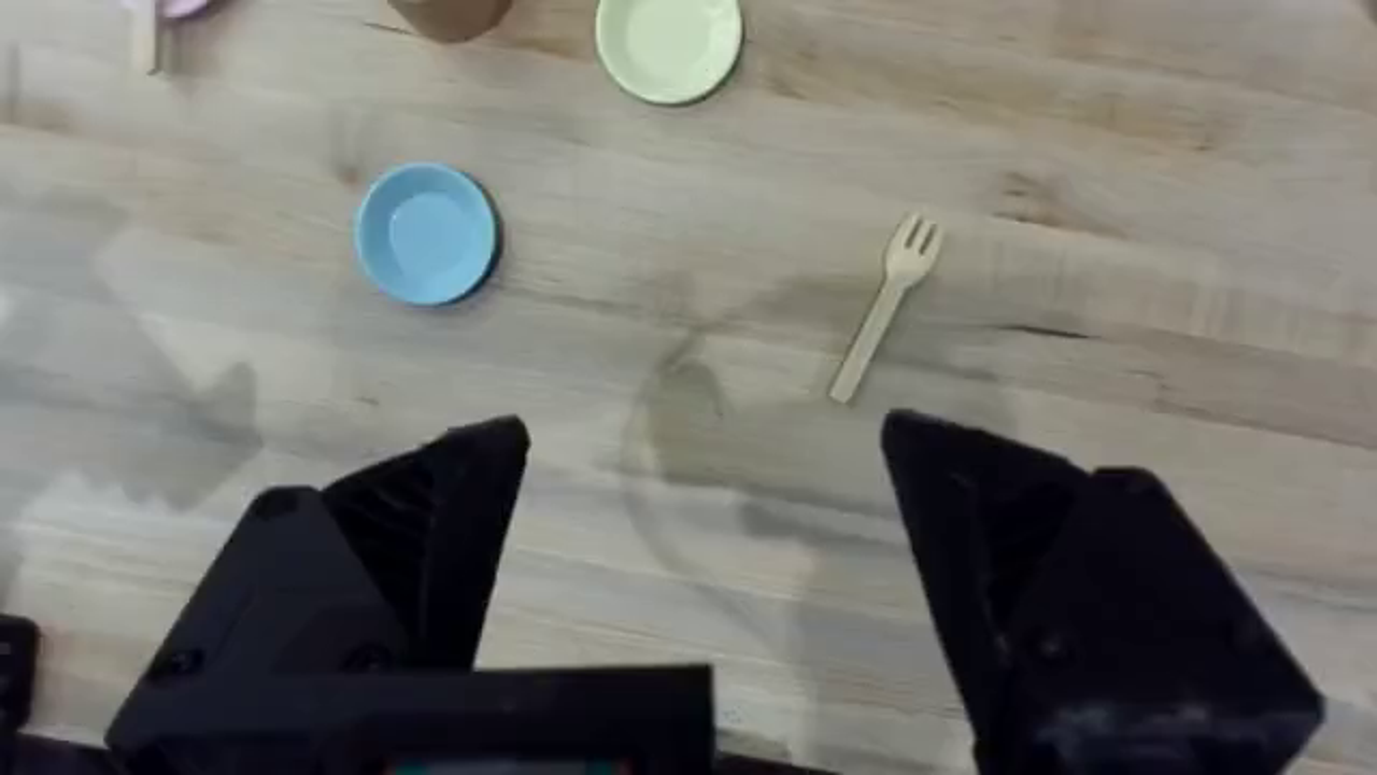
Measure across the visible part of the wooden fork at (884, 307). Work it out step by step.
Real size ≈ 11.4 cm
Opposite edges: (837, 402), (928, 219)
Apparent size = √((928 − 837)² + (402 − 219)²) = 204 px
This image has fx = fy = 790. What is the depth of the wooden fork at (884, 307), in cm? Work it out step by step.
Depth = focal length × real size ÷ apparent size = 790 × 11.4 ÷ 204 = 44.1 cm
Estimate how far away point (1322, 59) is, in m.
0.428
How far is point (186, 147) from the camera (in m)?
0.449
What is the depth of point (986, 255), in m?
0.440
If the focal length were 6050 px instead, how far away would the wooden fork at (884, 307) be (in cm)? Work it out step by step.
Depth = focal length × real size ÷ apparent size = 6050 × 11.4 ÷ 204 = 338.1 cm
